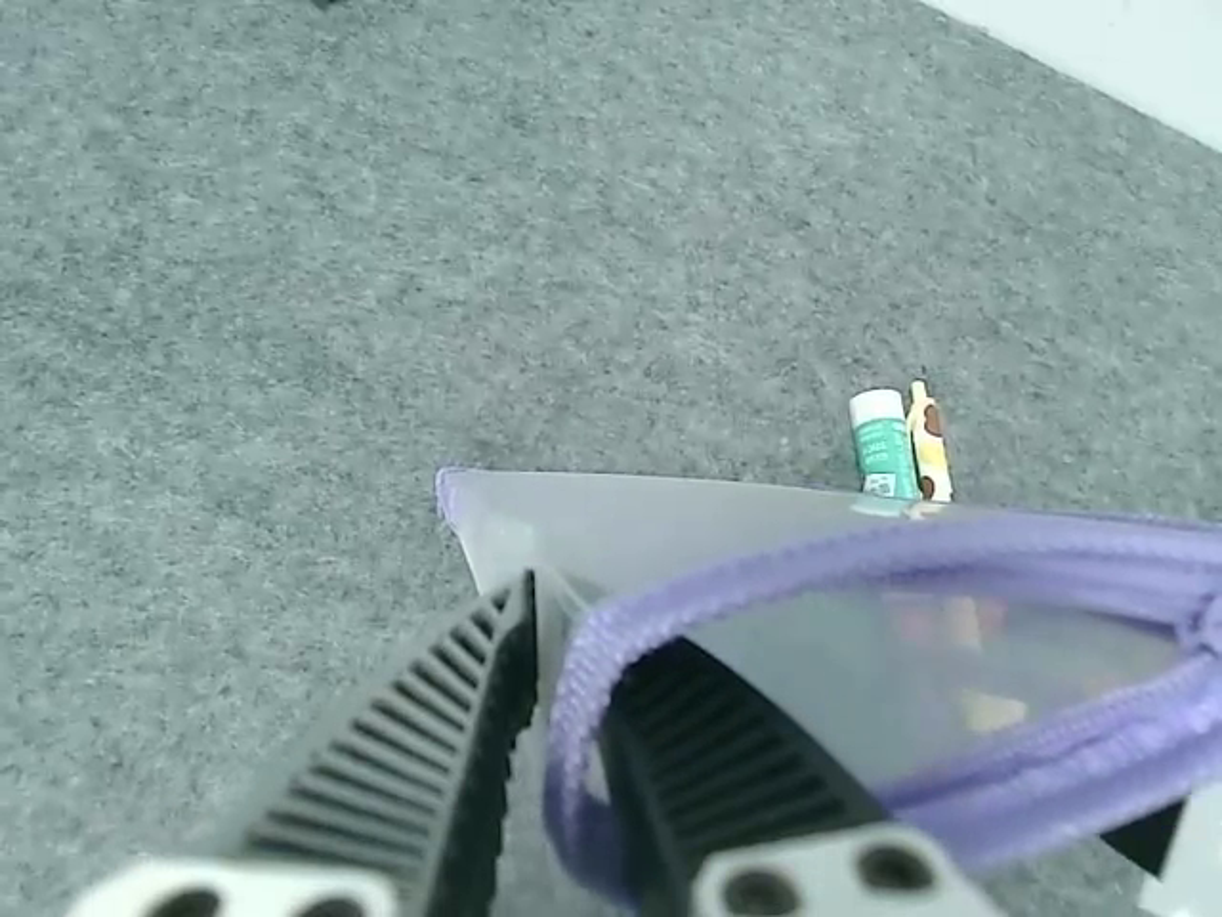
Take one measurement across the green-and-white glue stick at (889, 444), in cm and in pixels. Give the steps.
True span ~ 2.0 cm
Opposite edges: (856, 451), (910, 441)
Span in pixels = sqrt((910 - 856)**2 + (451 - 441)**2) = 55 px
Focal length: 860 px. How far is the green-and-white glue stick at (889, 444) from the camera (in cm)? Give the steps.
Distance from the camera = focal length * true span / span in pixels = 860 * 2.0 / 55 = 31.3 cm
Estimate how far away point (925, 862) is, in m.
0.08
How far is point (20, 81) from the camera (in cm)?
34.1
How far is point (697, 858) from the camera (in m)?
0.08
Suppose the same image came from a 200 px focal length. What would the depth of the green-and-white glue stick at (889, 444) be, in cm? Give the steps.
Distance from the camera = focal length * true span / span in pixels = 200 * 2.0 / 55 = 7.3 cm
